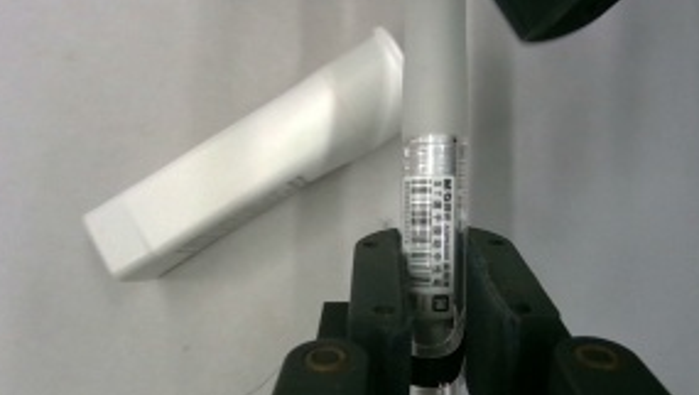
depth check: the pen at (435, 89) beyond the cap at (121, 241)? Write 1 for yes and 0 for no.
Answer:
0
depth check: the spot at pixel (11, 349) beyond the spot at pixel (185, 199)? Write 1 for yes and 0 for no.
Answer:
1
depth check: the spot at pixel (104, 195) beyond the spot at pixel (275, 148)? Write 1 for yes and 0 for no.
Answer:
1
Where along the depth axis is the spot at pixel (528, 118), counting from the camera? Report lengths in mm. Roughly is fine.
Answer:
147 millimetres
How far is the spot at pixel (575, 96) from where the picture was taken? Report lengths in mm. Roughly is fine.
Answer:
146 millimetres
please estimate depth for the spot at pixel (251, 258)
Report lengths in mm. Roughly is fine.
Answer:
150 millimetres
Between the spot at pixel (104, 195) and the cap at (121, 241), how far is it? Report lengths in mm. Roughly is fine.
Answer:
30 millimetres
